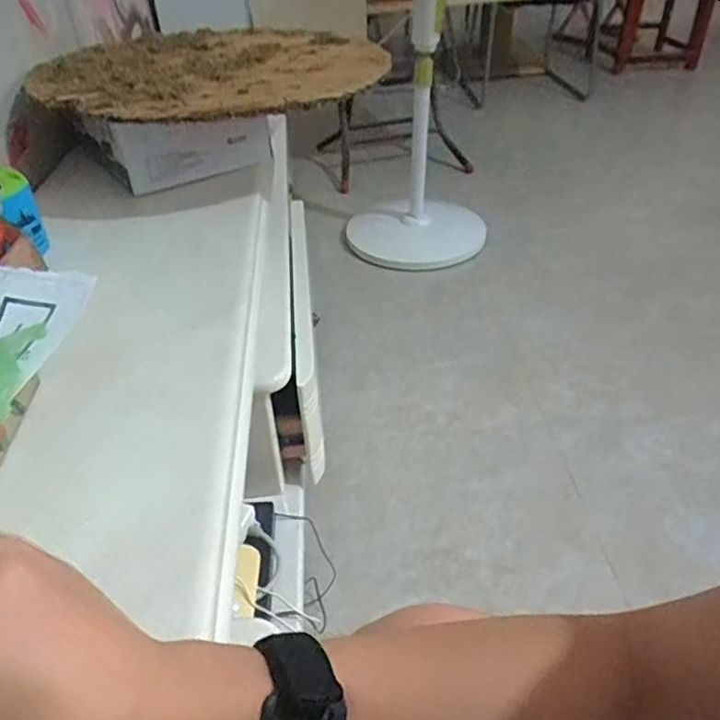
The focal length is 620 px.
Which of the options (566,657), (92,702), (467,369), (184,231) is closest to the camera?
(92,702)

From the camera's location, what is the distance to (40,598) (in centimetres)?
23.2

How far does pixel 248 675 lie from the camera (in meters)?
0.253

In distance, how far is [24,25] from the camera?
96.6cm

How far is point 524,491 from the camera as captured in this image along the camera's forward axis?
3.554 feet

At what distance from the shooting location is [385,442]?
3.881ft

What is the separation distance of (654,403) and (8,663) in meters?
1.232

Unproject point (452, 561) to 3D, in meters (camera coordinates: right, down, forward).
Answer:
(0.146, 0.316, 0.968)

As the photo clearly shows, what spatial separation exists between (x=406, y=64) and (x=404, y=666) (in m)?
2.731

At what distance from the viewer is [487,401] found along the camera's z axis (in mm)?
1255

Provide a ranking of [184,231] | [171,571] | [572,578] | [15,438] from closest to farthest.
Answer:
[171,571] → [15,438] → [184,231] → [572,578]

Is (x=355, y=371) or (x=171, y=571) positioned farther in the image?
(x=355, y=371)

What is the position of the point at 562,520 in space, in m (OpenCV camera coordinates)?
(0.333, 0.265, 1.015)

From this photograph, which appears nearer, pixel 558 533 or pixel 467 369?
pixel 558 533

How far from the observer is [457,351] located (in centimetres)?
139.1

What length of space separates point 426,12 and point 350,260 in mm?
706

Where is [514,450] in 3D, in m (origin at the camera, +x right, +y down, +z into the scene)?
(0.294, 0.173, 1.173)

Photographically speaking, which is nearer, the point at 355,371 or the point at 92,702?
the point at 92,702

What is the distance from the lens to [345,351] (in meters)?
1.431

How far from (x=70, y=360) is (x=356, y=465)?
0.627m

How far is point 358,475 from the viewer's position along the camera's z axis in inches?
43.32

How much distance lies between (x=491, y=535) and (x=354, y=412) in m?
0.370

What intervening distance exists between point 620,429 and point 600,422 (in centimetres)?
3.7
